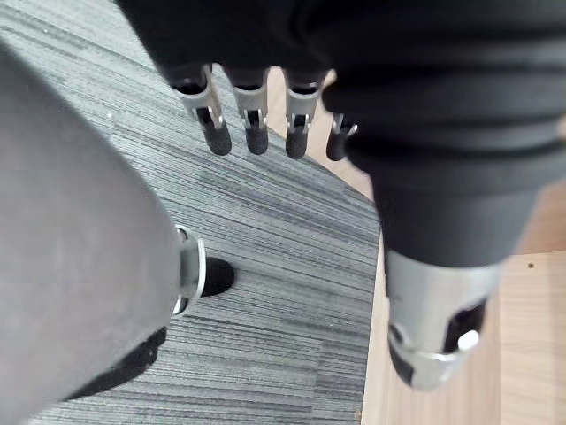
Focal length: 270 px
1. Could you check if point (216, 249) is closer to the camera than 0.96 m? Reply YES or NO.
YES.
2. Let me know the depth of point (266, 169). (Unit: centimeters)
55.6
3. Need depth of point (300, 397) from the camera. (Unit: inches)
19.3
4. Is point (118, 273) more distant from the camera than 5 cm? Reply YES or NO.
YES.
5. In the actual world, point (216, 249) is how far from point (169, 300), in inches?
14.7
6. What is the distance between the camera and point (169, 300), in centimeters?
11.3
